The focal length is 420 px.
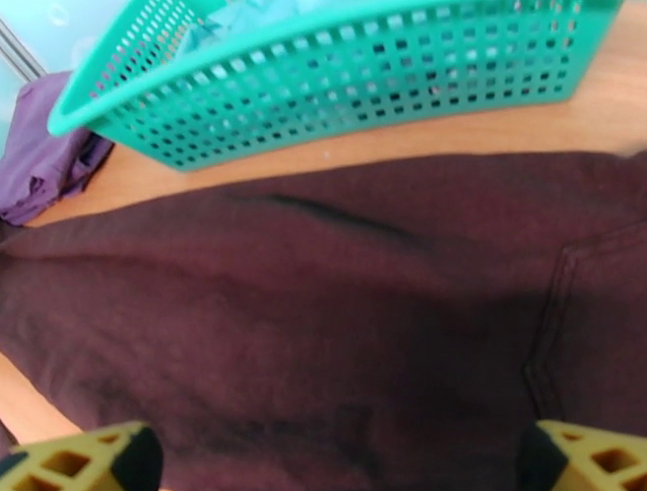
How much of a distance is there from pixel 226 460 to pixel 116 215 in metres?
0.193

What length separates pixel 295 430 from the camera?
0.173 meters

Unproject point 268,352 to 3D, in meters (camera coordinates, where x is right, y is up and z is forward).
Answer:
(-0.027, -0.052, 0.197)

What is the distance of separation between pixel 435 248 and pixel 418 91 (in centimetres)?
8.2

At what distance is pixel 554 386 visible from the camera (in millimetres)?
144

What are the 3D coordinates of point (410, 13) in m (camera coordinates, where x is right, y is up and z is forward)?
(0.034, 0.095, 0.146)

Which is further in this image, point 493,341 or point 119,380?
point 119,380

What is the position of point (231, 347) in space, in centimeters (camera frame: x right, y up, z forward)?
(-4.7, -5.2, 20.5)

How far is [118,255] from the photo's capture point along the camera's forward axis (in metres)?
0.263

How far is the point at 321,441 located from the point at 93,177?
0.314m

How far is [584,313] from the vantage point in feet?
0.501

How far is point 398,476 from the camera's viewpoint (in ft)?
0.492

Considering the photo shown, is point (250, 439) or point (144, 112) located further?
point (144, 112)

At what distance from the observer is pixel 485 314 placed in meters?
0.170

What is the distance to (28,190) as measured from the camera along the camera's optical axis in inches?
13.15

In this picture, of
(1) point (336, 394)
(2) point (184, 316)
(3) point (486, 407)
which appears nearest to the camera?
(3) point (486, 407)

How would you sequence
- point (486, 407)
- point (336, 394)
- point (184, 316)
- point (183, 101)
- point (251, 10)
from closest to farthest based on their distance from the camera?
point (486, 407)
point (336, 394)
point (183, 101)
point (184, 316)
point (251, 10)

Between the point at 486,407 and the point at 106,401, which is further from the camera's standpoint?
the point at 106,401

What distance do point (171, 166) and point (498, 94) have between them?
215 mm

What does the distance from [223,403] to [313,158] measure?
0.494 feet

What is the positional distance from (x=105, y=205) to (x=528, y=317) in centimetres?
31.6

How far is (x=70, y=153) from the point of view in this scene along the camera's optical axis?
12.03 inches

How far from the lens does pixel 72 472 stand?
0.070 m
